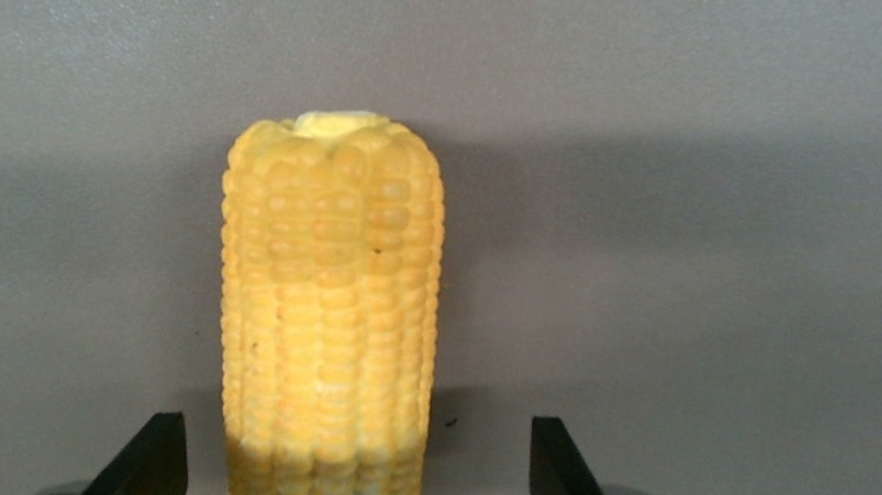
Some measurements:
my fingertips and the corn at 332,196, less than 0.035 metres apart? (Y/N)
N.

